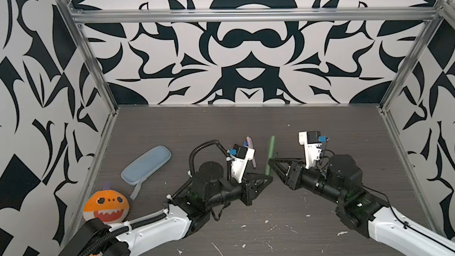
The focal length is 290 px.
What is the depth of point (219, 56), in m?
1.107
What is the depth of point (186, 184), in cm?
66.9
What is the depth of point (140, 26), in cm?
101.7
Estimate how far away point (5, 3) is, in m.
0.715
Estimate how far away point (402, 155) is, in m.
1.145
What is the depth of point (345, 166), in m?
0.600
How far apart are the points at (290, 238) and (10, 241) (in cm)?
74.5
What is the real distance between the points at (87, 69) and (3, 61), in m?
0.421
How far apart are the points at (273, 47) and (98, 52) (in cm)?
66.2
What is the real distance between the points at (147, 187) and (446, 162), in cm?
99.1
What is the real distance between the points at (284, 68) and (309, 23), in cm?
20.3
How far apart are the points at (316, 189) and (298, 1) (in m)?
0.635
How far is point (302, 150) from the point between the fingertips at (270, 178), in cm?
13.4
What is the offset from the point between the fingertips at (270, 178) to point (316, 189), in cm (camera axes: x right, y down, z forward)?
9.5, 1.1, -10.5
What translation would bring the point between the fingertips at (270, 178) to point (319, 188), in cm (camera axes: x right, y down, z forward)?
10.5, 1.1, -9.8
